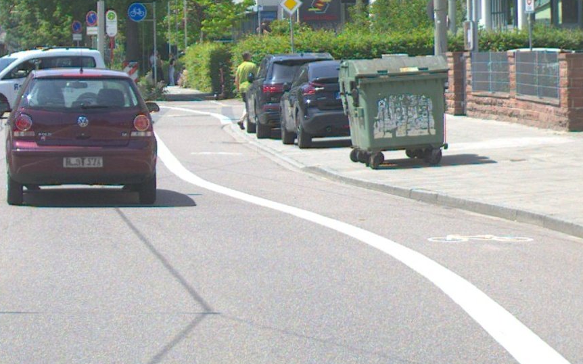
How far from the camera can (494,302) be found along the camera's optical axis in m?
14.3

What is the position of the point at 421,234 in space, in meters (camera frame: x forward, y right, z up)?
(19.69, 1.11, -0.44)

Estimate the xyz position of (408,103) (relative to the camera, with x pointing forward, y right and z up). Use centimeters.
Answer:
(3081, 156, 103)

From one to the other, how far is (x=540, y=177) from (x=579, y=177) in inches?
23.2

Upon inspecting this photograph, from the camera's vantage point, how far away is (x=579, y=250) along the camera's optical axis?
18.1 m

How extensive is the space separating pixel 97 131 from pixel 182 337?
11.7 meters

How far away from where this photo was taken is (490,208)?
24.0m

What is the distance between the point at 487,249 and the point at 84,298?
4704 millimetres

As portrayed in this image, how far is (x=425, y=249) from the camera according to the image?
18.1 metres

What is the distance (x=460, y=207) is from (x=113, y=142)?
12.0 feet

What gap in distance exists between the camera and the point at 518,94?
46783 mm

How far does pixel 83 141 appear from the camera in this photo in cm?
2409

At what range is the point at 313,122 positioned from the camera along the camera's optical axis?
4278 centimetres

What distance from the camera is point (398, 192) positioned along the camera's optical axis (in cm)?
2627

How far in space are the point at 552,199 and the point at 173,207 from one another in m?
3.83

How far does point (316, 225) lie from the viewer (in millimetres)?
21048

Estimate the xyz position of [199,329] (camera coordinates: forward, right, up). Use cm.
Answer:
(1279, -50, -81)
